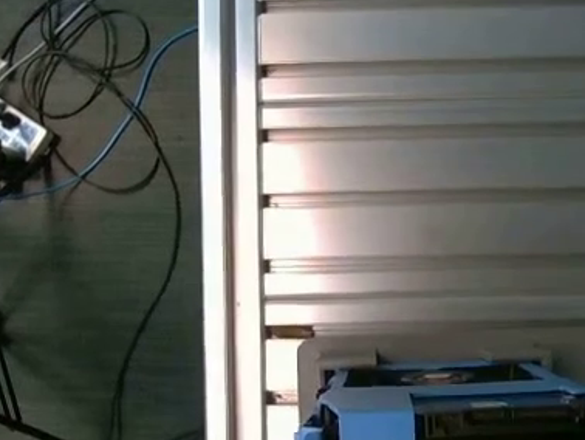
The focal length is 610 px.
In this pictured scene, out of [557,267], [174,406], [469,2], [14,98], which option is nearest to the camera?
[557,267]

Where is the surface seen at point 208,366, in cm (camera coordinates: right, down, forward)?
(-5.0, 8.8, 37.1)

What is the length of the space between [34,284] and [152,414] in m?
0.352

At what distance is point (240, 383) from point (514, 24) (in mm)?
275

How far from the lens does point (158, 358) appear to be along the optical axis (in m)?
1.237

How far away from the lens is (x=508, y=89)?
1.202 ft

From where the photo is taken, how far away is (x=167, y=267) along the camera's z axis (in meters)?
1.255

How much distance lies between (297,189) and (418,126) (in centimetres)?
8.3

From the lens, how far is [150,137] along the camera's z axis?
4.228 feet

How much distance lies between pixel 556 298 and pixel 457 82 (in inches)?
5.65

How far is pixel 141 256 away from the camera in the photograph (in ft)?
4.150

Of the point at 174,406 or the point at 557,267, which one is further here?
the point at 174,406

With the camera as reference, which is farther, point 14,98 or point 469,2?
point 14,98

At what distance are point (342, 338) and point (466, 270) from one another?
0.085 m

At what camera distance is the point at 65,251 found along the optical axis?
1287mm

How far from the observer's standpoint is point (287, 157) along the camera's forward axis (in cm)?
38.2

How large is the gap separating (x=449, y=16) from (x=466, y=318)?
0.604 feet

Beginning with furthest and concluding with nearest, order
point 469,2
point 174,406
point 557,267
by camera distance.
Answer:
point 174,406, point 469,2, point 557,267

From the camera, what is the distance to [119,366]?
1247 mm

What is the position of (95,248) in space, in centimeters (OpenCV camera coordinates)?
(-39.0, 6.0, 128.0)

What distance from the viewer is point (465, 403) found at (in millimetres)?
214

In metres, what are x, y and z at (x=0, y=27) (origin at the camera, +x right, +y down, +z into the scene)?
(-0.581, -0.384, 1.352)

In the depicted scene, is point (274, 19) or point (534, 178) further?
point (274, 19)
